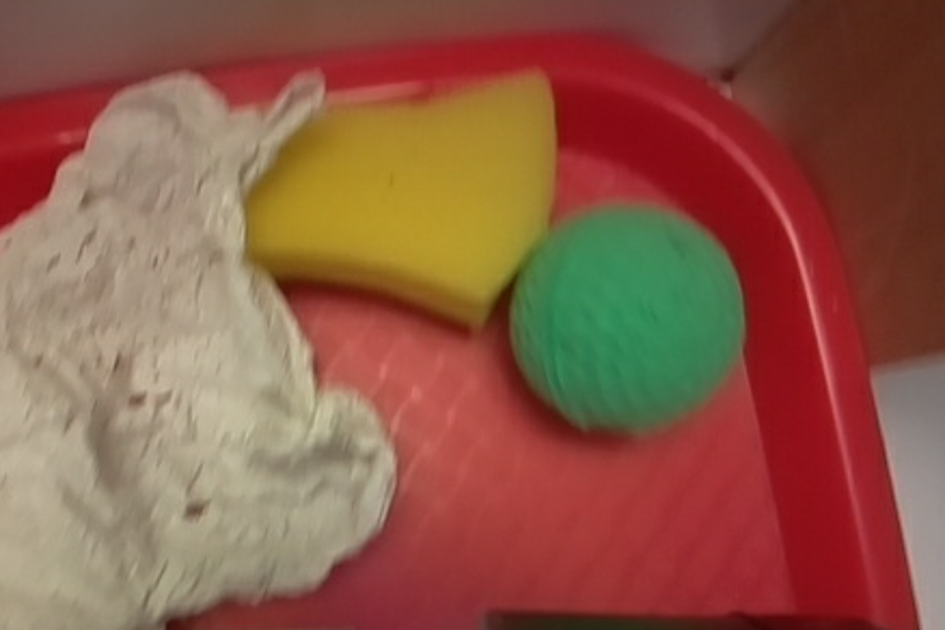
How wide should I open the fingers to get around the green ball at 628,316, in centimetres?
4.2 cm.
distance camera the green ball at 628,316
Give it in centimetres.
12.2 cm.
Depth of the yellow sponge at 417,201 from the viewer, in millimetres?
131 mm.
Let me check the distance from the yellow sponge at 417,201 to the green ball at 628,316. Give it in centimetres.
4.4 cm.
